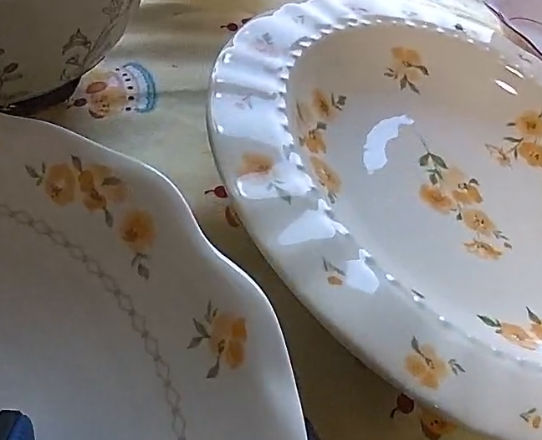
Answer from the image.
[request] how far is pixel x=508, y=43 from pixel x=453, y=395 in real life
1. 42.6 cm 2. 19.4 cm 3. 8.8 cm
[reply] 2
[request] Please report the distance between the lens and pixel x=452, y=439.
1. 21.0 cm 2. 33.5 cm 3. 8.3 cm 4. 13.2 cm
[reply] 4
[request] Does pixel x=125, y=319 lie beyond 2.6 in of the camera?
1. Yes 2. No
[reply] 1
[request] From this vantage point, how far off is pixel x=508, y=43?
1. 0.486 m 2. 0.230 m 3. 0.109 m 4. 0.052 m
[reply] 2
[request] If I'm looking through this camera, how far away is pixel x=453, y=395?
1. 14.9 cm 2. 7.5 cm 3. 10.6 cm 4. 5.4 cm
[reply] 3
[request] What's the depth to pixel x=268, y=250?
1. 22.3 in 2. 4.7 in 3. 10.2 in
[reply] 2
